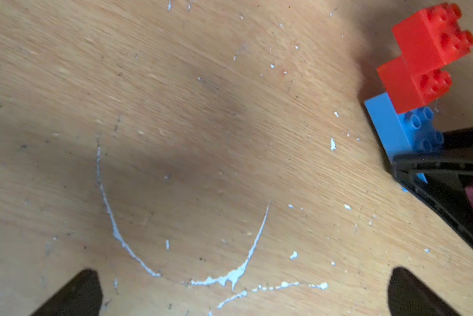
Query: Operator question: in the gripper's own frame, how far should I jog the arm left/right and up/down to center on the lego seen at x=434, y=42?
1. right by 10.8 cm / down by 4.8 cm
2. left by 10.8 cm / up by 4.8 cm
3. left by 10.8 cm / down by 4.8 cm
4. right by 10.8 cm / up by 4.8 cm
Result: 4
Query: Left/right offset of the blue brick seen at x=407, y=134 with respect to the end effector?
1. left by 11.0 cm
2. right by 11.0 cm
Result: 2
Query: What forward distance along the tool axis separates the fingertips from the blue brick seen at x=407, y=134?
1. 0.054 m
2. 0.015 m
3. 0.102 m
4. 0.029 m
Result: 3
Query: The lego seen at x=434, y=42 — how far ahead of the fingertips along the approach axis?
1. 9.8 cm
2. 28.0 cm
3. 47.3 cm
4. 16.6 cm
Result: 1
